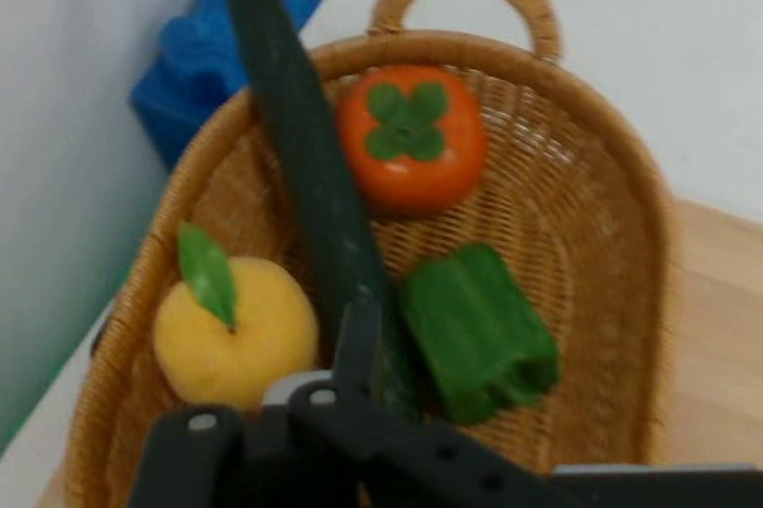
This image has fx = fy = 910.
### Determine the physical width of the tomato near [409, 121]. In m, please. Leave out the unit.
0.076

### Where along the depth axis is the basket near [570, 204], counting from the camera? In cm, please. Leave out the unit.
53.4

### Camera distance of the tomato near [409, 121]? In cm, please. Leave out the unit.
49.6

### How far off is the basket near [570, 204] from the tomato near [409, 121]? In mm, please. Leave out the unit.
110

